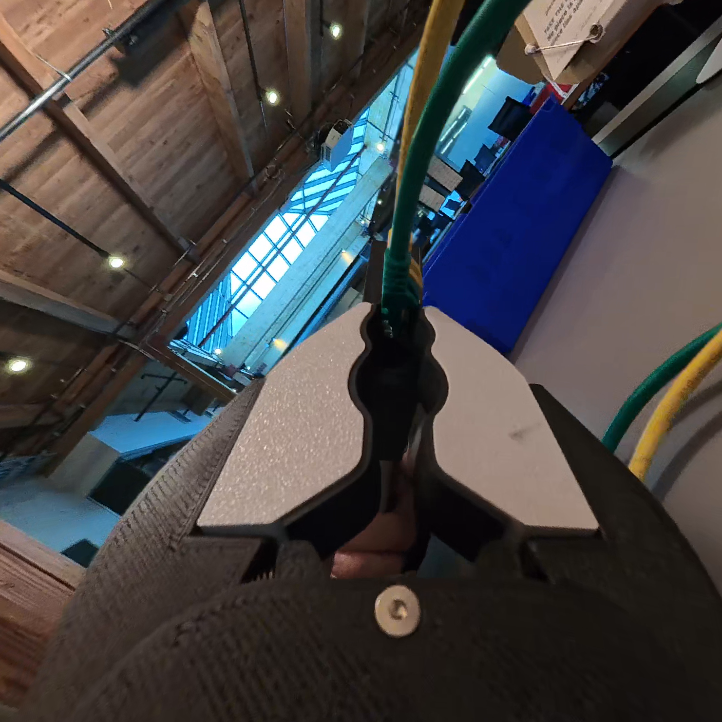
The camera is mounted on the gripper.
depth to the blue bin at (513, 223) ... 0.35 m
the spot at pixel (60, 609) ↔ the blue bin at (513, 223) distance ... 0.89 m
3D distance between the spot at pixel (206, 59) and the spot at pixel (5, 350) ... 3.25 m
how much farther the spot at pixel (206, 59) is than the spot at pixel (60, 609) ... 2.70 m
